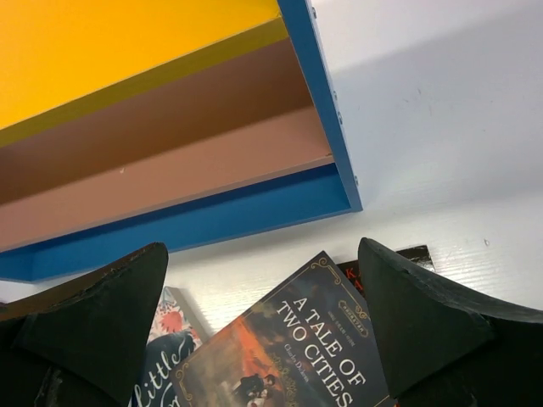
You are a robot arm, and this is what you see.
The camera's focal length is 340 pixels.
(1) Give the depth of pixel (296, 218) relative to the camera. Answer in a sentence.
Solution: Looking through the camera, pixel (296, 218) is about 15.7 inches away.
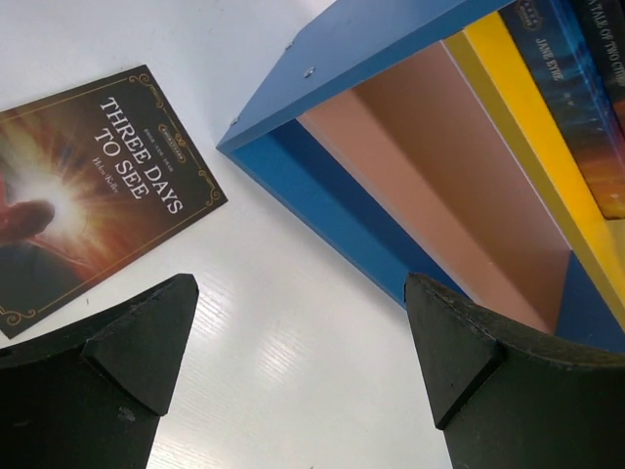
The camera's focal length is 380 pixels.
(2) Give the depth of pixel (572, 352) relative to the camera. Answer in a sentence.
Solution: Looking through the camera, pixel (572, 352) is about 2.8 inches away.
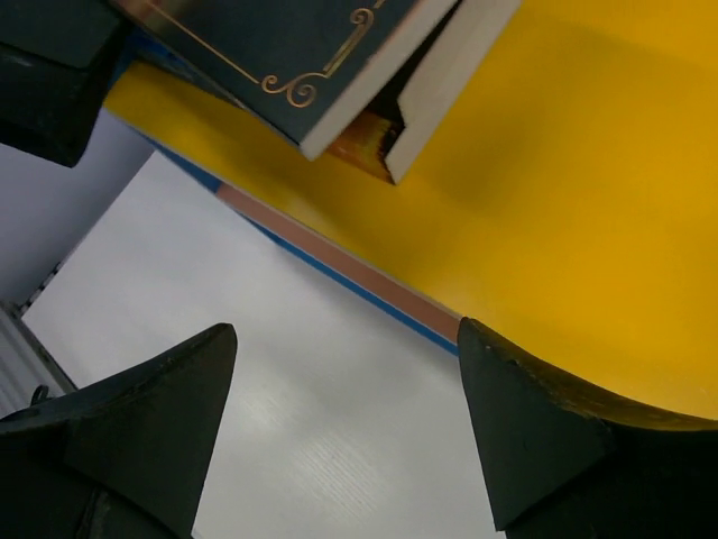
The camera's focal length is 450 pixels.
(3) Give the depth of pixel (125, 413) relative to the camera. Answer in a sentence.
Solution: Looking through the camera, pixel (125, 413) is about 3.1 inches away.
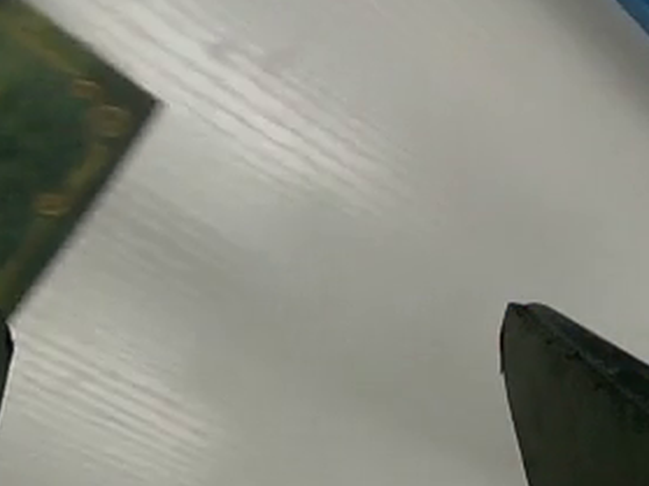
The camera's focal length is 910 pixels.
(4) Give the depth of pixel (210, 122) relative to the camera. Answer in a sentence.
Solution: Looking through the camera, pixel (210, 122) is about 10.1 inches away.
